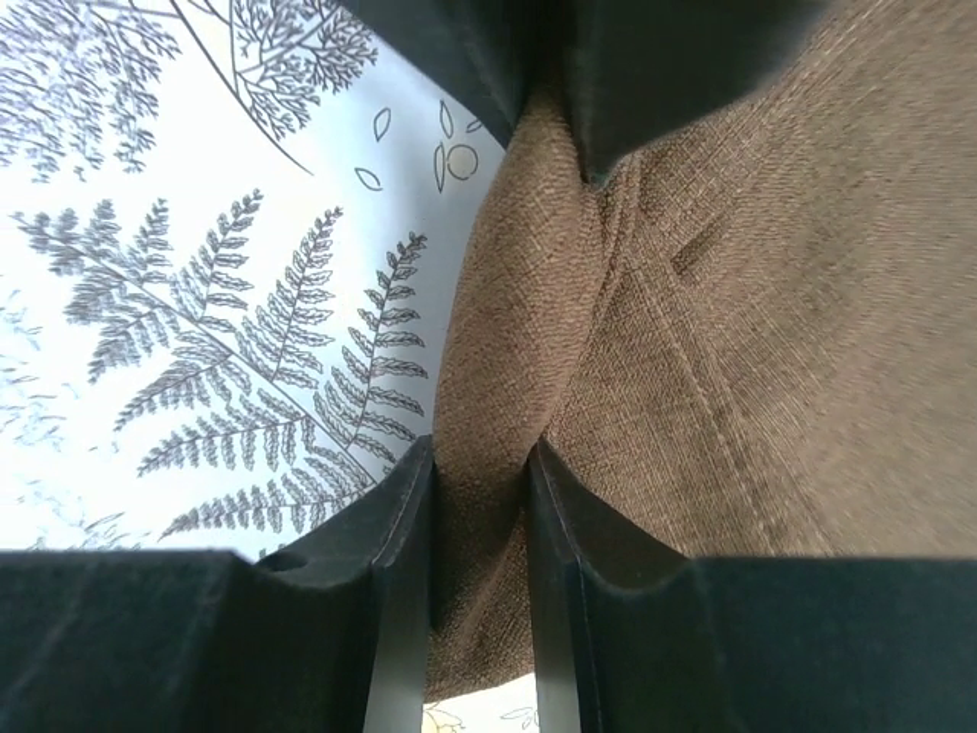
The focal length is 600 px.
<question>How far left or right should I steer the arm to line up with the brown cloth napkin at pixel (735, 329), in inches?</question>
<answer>Right by 2.5in</answer>
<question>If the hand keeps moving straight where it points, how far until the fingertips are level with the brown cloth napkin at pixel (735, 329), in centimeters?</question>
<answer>2.3cm</answer>
